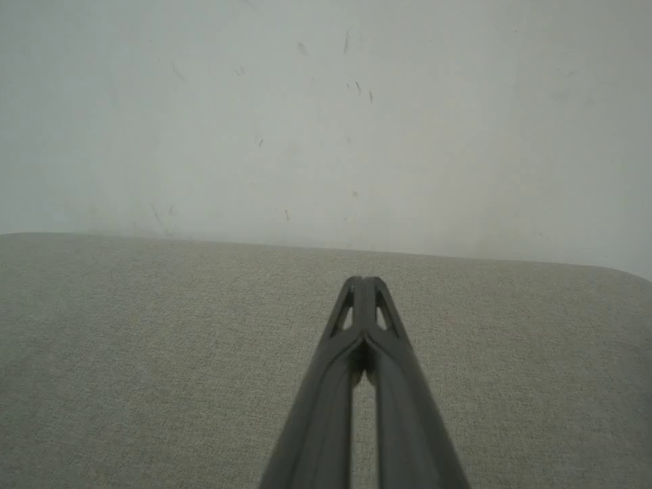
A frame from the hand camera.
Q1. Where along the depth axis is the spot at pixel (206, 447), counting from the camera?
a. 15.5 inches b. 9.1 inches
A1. b

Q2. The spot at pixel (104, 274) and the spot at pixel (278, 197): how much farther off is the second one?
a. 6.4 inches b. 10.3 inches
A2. a

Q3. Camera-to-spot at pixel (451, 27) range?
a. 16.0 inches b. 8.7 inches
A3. a

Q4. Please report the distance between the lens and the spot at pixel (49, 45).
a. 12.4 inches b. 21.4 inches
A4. b

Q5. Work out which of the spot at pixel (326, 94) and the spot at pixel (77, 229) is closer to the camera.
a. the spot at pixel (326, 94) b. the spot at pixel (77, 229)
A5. a

